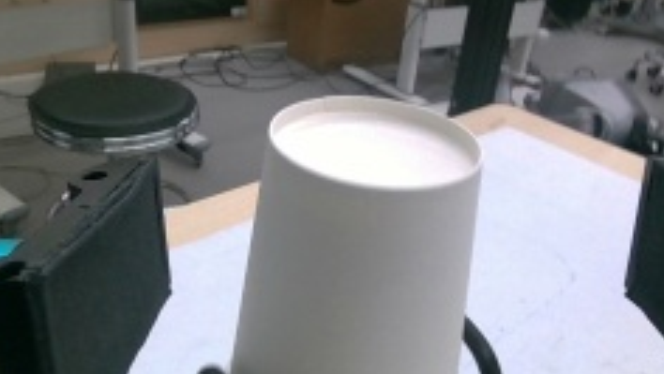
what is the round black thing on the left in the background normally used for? it's a stool, so it's used for sitting on.
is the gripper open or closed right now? it looks open
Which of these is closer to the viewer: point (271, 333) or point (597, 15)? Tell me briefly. Point (271, 333) is in front.
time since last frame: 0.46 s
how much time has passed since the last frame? 0.46 s
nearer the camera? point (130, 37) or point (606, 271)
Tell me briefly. The closer one is point (606, 271).
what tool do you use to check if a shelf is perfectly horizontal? a spirit level
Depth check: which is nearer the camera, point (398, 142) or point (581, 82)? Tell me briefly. It's point (398, 142).
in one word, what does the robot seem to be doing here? grasping
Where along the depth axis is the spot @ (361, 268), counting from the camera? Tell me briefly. It's 14.1 centimeters away.
